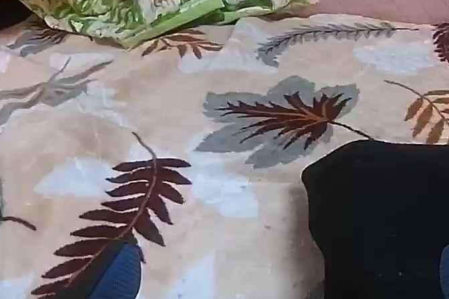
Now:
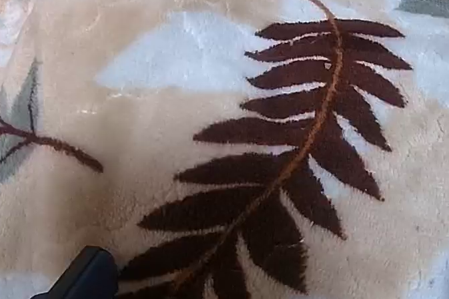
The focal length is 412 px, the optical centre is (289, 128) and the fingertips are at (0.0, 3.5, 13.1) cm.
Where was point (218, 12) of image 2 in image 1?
[93, 157]
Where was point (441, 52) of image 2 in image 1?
[211, 173]
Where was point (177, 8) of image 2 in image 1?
[72, 155]
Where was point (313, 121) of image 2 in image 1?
[137, 211]
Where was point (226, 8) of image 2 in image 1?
[98, 154]
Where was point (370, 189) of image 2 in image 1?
[159, 242]
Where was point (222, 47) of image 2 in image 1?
[94, 175]
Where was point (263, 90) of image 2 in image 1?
[114, 197]
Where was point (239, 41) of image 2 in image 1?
[104, 172]
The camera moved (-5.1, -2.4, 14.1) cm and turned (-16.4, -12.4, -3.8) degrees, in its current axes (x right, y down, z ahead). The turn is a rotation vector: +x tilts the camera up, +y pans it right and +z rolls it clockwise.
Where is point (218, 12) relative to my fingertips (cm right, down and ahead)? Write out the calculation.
In image 1: (93, 157)
Lens distortion: too large to triangulate
Depth ≈ 14.6 cm
Right of the camera ≈ -2.6 cm
Down from the camera ≈ -4.3 cm
From the fingertips = (right, down, depth) − fingertips = (-2.6, -4.3, 14.6) − (0.0, 3.5, 13.1) = (-2.6, -7.8, 1.5) cm
Between the fingers? no
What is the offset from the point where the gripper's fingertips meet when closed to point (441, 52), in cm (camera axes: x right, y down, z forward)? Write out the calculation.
In image 1: (211, 173)
Lens distortion: noticeable, but triangulation still works here
With the camera's turn undone = (211, 173) rotated by (16.4, 12.4, 3.8) degrees = (302, 52)
Parallax in x = 302 − 441 = -139 px
Pixels from centre = 302 − 289 = 13 px
Depth = (focal length × move right − pixels from centre × move ahead) ÷ parallax = (412 × (-5.1) − 13 × 14.1) ÷ (-139) = (-2101.2 − 183.3) ÷ (-139) = -2284.5 ÷ (-139) = 16.4 cm
Right of the camera ≈ 6.4 cm
Down from the camera ≈ -3.2 cm
From the fingertips = (right, down, depth) − fingertips = (6.4, -3.2, 16.4) − (0.0, 3.5, 13.1) = (6.4, -6.7, 3.3) cm
Between the fingers? no
